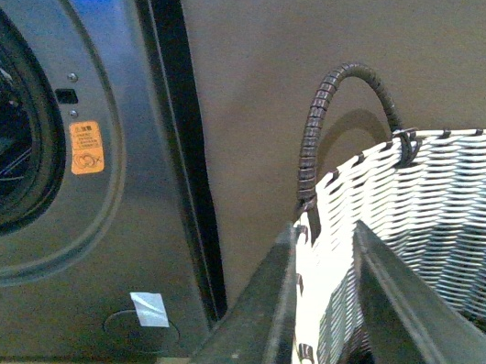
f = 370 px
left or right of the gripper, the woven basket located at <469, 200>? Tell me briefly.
That's right.
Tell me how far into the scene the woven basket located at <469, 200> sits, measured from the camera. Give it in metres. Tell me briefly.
The woven basket located at <469, 200> sits about 0.385 m away.
